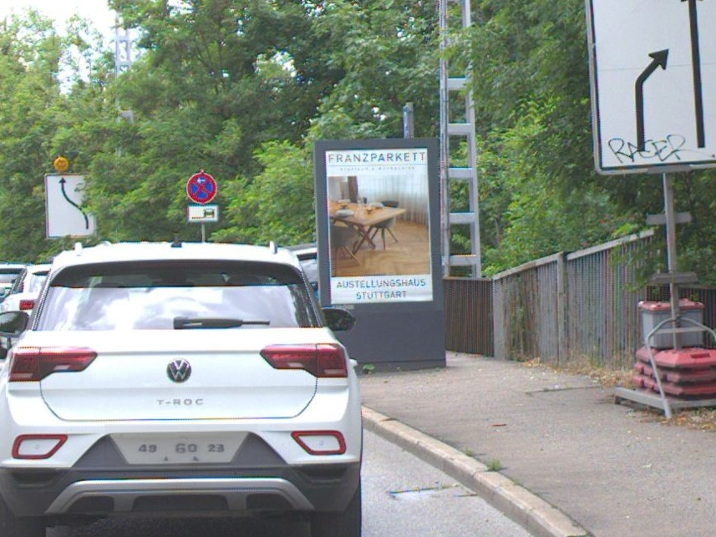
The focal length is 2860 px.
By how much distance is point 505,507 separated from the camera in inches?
666

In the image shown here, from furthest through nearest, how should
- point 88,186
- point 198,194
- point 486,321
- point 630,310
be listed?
1. point 88,186
2. point 198,194
3. point 486,321
4. point 630,310

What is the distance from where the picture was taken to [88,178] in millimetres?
71520

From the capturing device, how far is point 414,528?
1565 cm

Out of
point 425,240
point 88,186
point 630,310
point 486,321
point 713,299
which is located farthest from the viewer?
point 88,186

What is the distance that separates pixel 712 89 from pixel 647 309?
18.4 feet

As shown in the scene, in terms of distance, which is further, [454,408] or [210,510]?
[454,408]

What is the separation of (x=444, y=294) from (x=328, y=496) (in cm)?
1937

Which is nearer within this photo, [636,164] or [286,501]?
[286,501]

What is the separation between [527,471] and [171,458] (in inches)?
221

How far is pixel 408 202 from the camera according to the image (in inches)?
1265

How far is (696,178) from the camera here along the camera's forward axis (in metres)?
24.5

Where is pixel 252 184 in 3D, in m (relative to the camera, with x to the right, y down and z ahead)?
(-2.14, -1.71, 58.41)

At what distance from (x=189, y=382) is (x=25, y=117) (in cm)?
6714

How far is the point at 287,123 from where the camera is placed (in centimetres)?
6870

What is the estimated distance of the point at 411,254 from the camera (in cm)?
3213

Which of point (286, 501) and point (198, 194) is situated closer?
point (286, 501)

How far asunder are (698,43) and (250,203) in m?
40.6

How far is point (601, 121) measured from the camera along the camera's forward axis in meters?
24.9

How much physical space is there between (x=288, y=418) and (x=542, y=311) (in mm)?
20195

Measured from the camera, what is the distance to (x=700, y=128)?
2239cm

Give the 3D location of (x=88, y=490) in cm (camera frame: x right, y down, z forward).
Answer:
(-120, 98, 1276)

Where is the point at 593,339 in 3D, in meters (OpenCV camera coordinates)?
(2.48, 0.75, 30.25)
